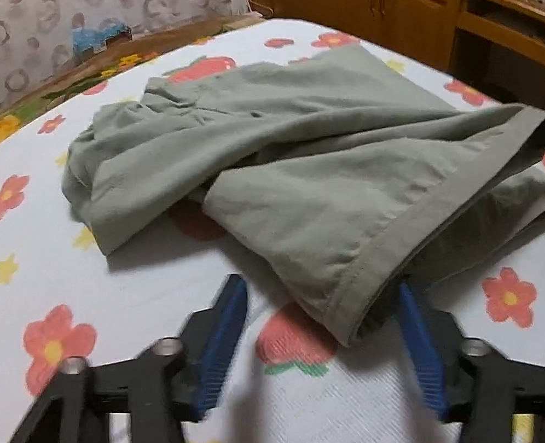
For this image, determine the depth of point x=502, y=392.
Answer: roughly 5.5 centimeters
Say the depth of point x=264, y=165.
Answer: roughly 16.6 centimeters
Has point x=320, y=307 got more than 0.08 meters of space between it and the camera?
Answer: yes
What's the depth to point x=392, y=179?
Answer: roughly 13.9 centimeters
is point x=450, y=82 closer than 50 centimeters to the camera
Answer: yes
